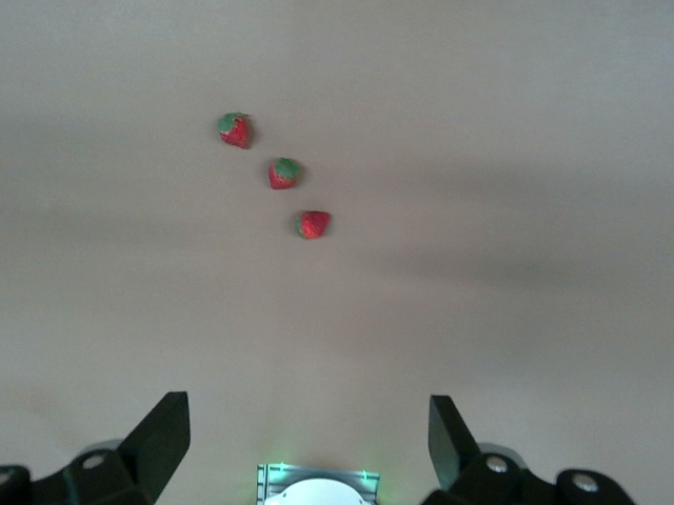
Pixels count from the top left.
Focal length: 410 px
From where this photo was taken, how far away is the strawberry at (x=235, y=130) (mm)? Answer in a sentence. The camera is 404 mm from the strawberry at (x=235, y=130).
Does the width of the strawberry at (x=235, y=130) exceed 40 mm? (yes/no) no
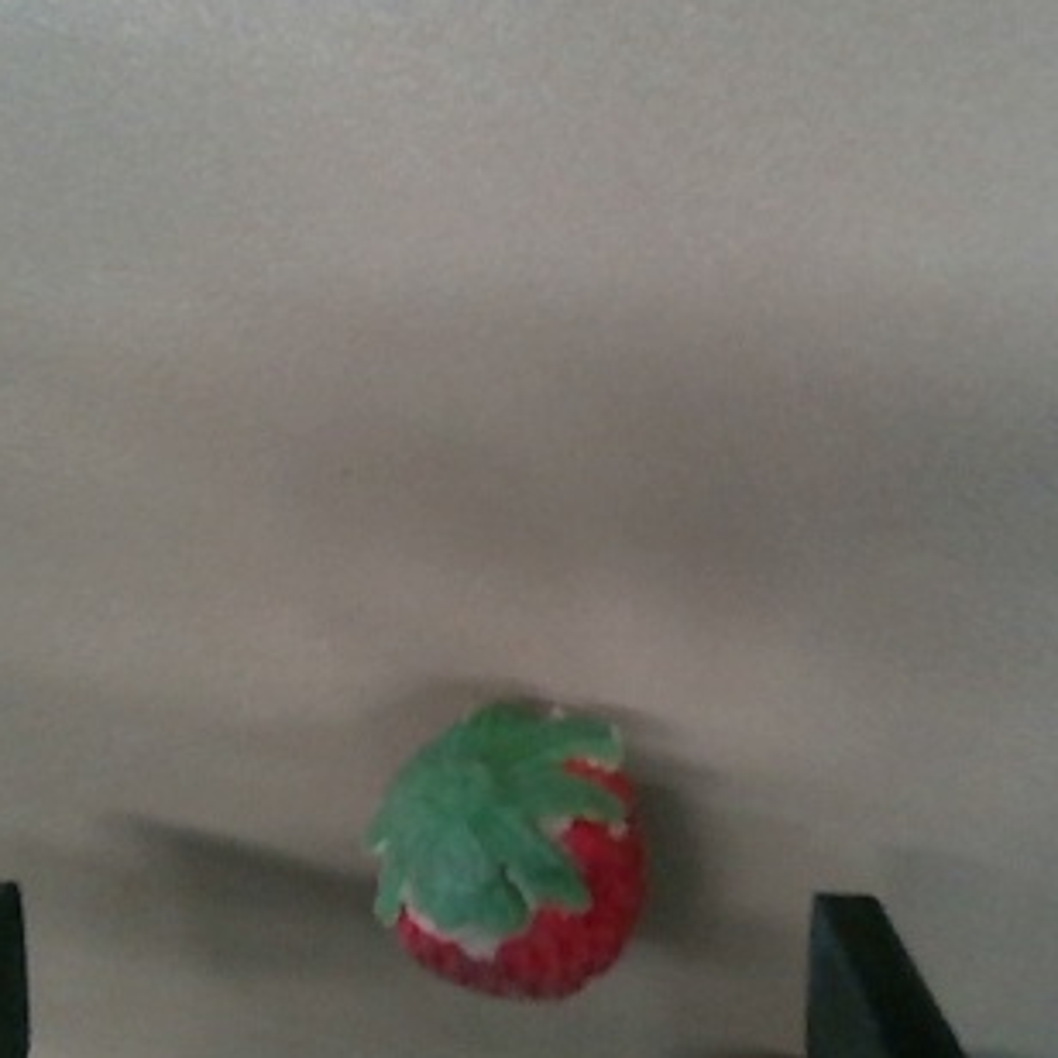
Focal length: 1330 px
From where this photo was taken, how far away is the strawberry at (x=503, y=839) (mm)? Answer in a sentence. The camera is 141 mm from the strawberry at (x=503, y=839).
